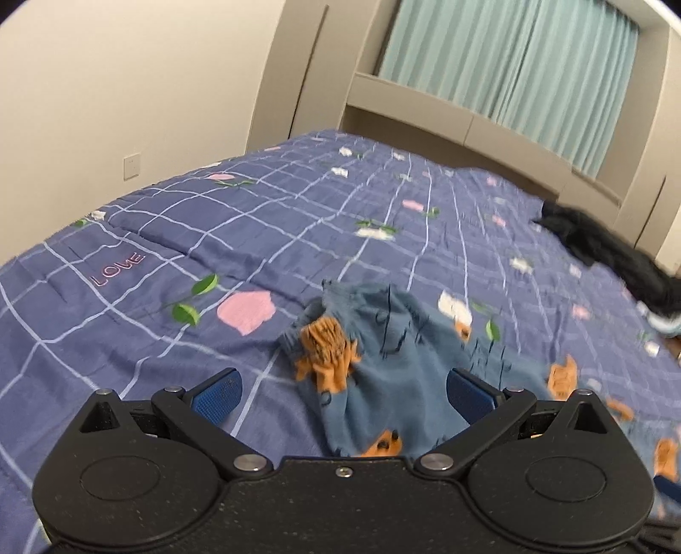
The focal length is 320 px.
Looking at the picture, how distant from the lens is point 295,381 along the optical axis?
18.4cm

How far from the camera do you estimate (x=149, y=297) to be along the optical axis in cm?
21.1

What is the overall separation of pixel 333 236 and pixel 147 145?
114.9 cm

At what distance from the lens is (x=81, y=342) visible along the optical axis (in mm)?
150

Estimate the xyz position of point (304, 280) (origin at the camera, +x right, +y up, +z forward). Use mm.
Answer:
(-36, 13, 283)

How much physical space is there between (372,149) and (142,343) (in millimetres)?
1005

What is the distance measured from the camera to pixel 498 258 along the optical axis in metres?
0.496

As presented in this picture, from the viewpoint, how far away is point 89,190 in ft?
2.673

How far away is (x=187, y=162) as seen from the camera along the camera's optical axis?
4.291 feet

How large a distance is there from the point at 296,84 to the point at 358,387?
1.899m

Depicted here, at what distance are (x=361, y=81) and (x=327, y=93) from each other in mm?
208

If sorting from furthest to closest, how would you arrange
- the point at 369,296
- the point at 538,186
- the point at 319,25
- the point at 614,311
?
the point at 538,186 → the point at 319,25 → the point at 614,311 → the point at 369,296

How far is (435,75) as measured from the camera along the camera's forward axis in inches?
68.03

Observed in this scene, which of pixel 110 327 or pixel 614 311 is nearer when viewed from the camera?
pixel 110 327

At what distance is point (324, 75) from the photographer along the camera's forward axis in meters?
1.490

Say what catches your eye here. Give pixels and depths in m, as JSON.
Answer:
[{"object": "pants", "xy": [383, 362], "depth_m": 0.189}]

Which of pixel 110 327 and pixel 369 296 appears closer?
pixel 110 327

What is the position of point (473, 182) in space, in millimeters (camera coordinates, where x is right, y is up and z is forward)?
(473, 413, 1052)
